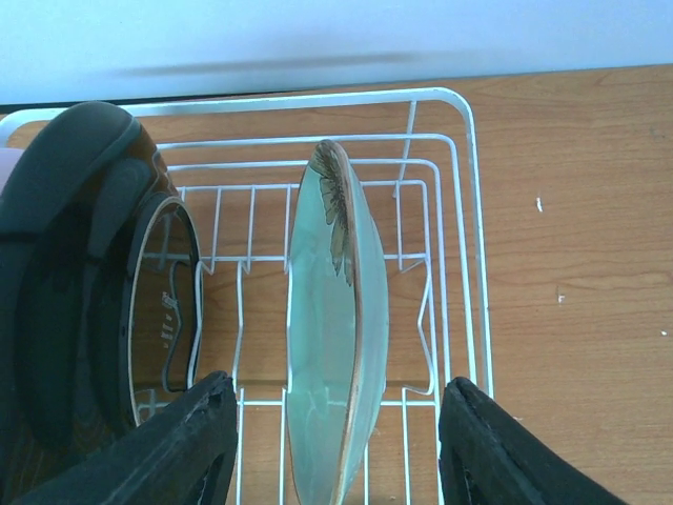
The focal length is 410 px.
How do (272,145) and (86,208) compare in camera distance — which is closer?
(86,208)

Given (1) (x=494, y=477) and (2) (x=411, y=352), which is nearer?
(1) (x=494, y=477)

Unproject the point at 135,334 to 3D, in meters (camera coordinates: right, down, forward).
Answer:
(-0.088, 0.037, 0.180)

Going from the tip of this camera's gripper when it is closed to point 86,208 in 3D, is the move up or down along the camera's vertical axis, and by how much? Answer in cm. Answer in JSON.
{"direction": "up", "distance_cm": 4.9}

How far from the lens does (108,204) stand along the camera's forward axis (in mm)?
168

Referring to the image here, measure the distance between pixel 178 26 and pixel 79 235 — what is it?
256 millimetres

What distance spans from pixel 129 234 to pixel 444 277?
236 mm

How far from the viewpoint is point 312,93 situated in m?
0.393

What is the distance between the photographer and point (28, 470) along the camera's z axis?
0.427ft

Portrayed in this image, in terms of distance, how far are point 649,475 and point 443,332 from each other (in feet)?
0.552

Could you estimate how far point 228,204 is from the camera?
1.202ft

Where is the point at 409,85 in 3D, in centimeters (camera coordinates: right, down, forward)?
(7.0, -15.6, 38.9)

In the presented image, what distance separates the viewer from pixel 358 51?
0.360 m

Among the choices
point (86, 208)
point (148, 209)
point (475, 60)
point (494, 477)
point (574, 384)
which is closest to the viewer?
point (494, 477)

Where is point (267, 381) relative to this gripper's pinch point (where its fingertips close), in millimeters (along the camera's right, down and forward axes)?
(-55, 70, 226)

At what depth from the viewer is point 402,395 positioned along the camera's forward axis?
0.311 metres

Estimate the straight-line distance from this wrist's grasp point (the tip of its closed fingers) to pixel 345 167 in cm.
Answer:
10.5

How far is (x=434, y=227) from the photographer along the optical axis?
1.135 feet

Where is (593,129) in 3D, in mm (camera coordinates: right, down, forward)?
(227, -106, 359)

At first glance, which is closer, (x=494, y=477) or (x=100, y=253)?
(x=494, y=477)

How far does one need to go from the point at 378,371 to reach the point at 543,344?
0.221 metres

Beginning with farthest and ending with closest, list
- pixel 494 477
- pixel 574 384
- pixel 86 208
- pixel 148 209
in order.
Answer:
pixel 574 384 > pixel 148 209 > pixel 86 208 > pixel 494 477

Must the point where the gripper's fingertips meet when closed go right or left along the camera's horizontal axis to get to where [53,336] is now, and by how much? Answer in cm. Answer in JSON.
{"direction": "left", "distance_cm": 9.7}

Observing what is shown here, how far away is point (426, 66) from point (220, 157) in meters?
0.208

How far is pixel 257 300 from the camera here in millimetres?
340

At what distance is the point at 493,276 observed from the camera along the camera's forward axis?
0.331 meters

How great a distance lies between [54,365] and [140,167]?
98 mm
